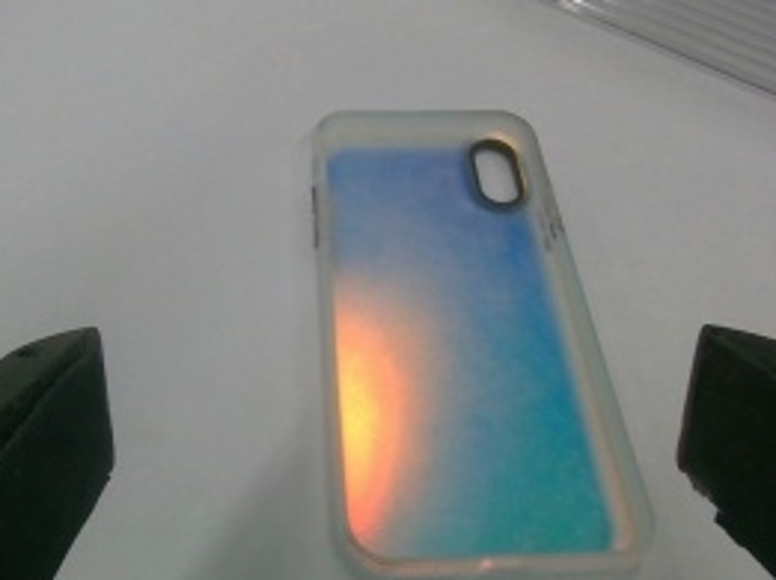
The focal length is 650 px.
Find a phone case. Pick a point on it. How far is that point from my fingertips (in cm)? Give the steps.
Where the fingertips would meet: at (387, 352), depth ≈ 11.2 cm
Phone case: at (471, 346), depth ≈ 17.7 cm
Ahead = object depth - fingertip depth = 17.7 - 11.2 = 6.5 cm
Right of the fingertips ≈ 2.9 cm
Down from the fingertips ≈ 0.2 cm
Total distance = √(ahead² + right² + down²) = √(6.5² + 2.9² + 0.2²) = 7.1 cm
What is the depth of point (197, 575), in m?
0.14
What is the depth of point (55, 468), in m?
0.08
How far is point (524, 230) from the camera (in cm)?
20.2
